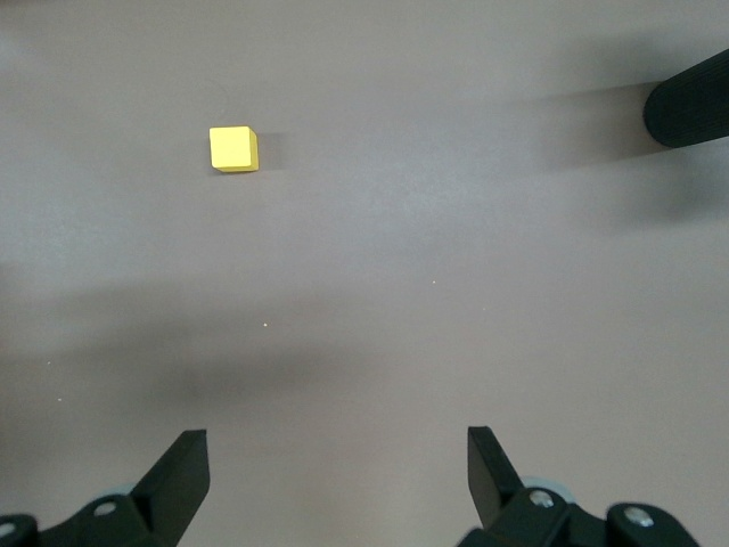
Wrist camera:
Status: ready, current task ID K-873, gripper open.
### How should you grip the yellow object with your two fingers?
Gently, on two opposite sides

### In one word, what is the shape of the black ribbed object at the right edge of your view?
Cylinder

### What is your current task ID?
The current task ID is K-873.

### How far does the block located at (234,149) lie from the point of view of this shot?
roughly 54.9 cm

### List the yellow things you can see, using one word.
Block

### Estimate the distance between the camera and point (641,239).
roughly 62.3 cm

